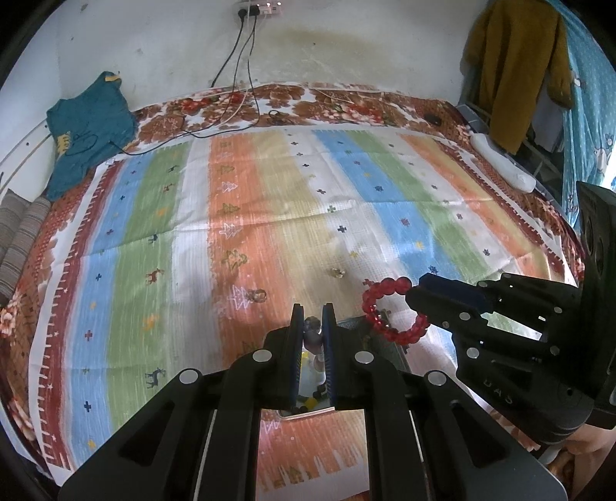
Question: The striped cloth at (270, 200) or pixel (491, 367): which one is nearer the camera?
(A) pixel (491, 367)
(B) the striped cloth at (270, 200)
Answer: (A)

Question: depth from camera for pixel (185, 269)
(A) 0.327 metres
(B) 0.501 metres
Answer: (A)

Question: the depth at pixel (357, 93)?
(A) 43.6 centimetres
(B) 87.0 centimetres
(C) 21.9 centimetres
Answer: (B)

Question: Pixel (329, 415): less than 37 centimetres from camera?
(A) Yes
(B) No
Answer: (A)

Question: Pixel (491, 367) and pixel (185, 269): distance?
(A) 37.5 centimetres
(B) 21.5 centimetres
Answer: (A)

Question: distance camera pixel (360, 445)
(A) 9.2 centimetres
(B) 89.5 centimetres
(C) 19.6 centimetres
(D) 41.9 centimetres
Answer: (C)

